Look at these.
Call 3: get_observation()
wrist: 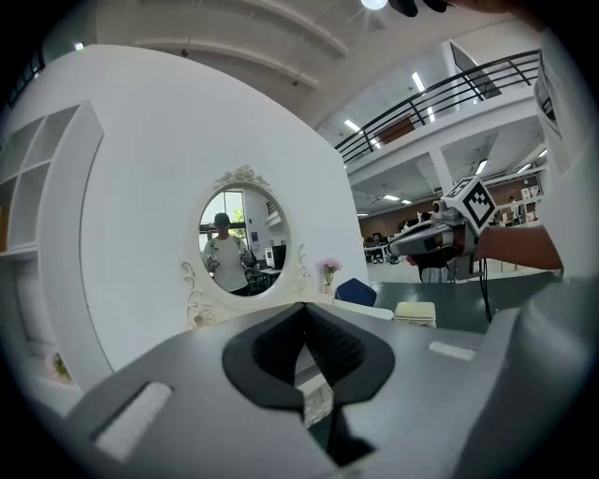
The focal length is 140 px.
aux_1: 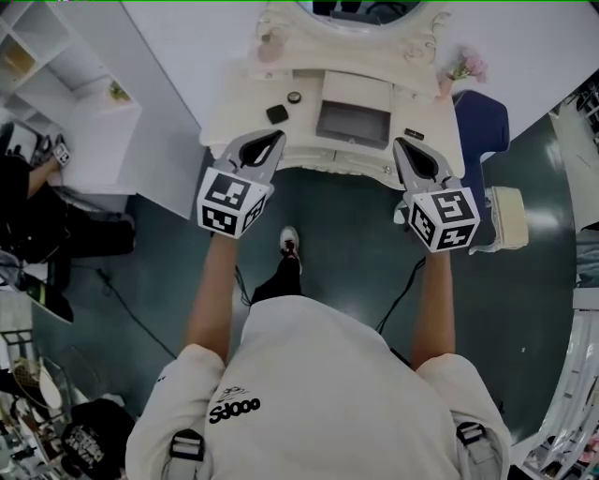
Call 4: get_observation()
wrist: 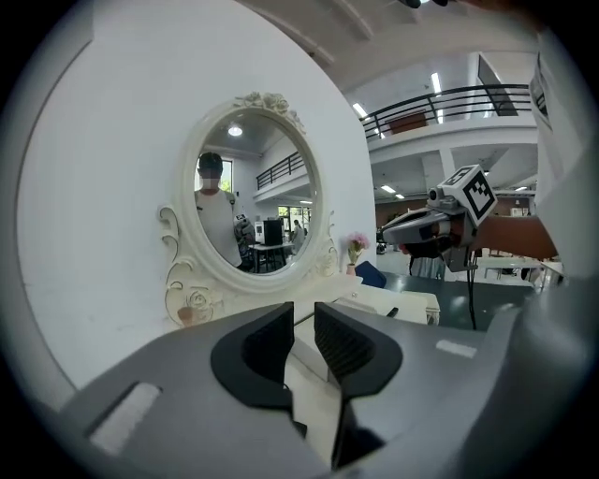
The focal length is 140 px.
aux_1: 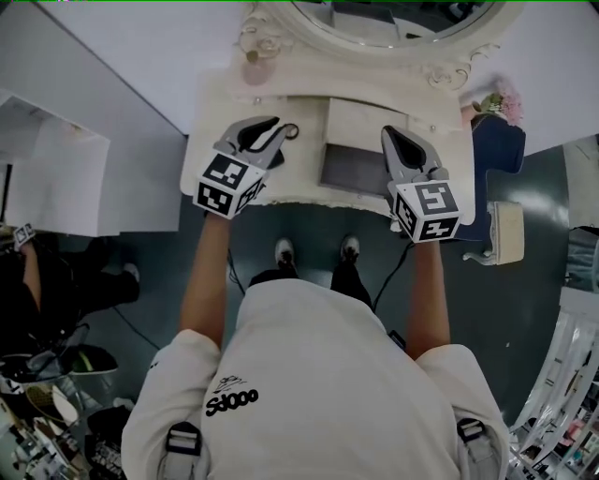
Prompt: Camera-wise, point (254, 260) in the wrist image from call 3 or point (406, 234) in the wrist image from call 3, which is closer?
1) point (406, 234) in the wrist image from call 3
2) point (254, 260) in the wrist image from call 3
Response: 1

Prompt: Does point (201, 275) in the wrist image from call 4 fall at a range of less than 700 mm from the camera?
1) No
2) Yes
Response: 2

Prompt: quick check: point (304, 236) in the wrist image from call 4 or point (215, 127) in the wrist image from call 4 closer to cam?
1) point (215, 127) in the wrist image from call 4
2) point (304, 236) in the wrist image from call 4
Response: 1

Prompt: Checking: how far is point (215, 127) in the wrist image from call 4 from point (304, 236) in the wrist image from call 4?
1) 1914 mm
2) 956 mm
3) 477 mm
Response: 3

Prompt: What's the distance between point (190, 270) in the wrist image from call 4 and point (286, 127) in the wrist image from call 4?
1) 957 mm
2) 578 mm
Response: 2

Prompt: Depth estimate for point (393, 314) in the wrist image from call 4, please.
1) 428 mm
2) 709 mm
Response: 1

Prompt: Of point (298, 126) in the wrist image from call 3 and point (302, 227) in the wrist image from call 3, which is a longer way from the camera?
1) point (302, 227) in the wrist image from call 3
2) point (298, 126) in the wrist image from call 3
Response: 2

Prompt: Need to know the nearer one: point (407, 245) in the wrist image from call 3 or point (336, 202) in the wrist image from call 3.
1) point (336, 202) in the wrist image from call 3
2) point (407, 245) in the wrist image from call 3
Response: 2

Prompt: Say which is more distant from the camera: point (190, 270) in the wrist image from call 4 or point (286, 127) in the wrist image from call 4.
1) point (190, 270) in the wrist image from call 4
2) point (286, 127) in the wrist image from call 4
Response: 2

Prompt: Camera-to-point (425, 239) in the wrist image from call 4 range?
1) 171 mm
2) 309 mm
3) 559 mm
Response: 1

